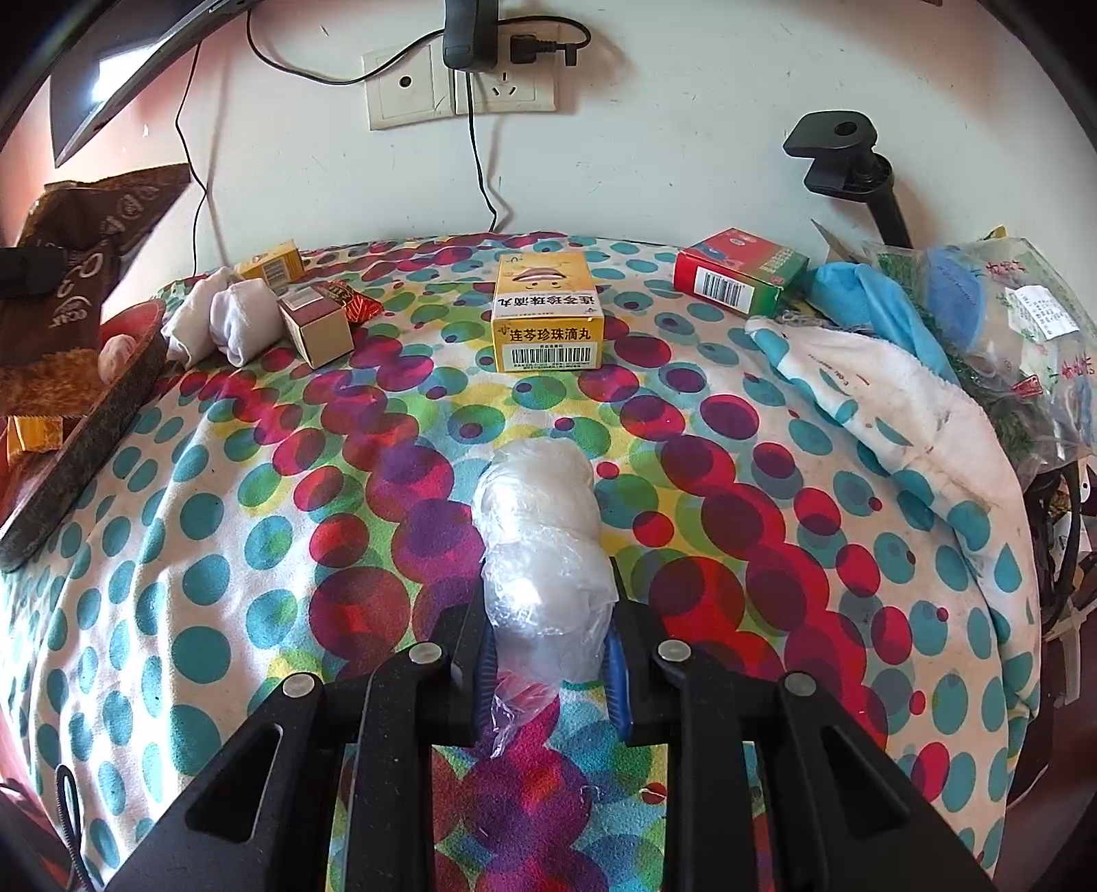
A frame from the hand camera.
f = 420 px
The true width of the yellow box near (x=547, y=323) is 2.0 inches.
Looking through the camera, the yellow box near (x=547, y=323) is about 7.1 inches away.
